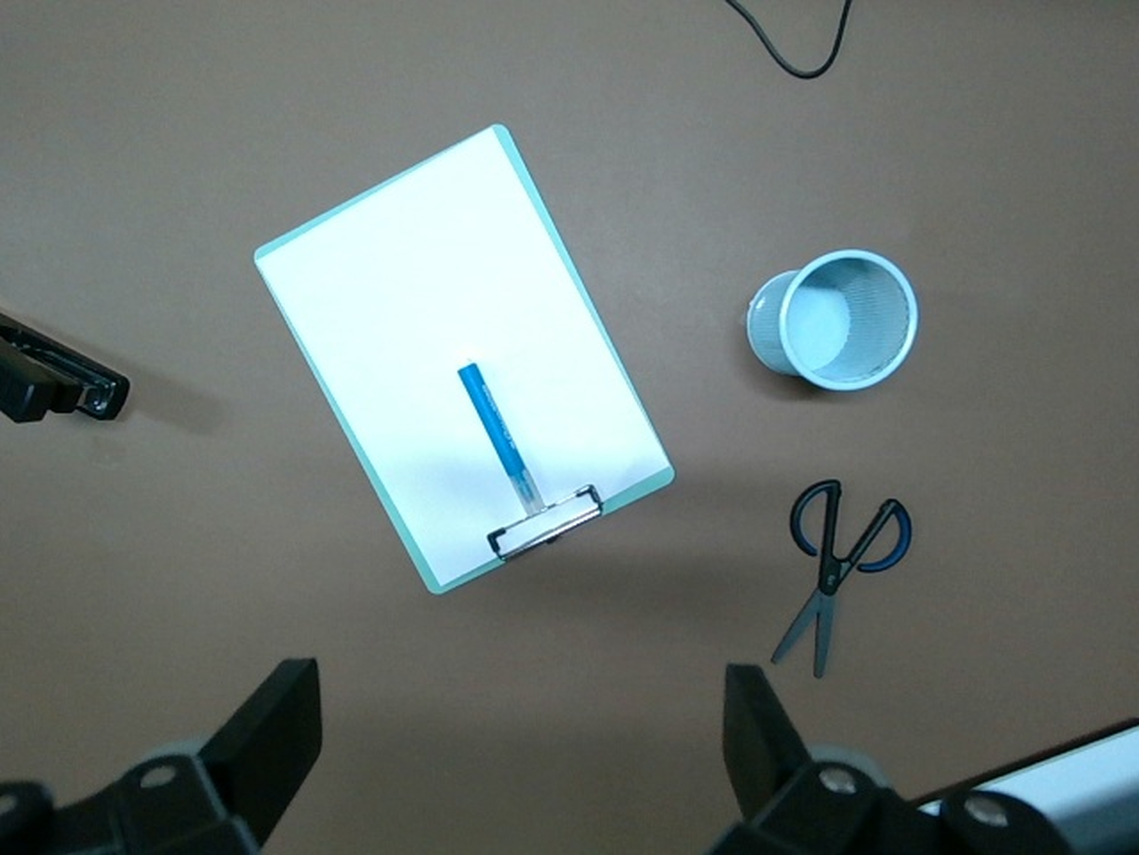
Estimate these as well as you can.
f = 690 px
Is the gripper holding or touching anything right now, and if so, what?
It doesn't appear to be holding anything, as its two black fingers are open with nothing between their tips.
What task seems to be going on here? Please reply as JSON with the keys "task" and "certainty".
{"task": "possibly picking up or tidying office supplies on a table", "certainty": "low"}
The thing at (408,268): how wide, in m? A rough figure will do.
0.22 metres
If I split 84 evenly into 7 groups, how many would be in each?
12 in each
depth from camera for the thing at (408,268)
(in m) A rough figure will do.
0.54 metres
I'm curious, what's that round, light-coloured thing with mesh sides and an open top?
It's a mesh cup, like the kind used to hold pens, and it looks empty.
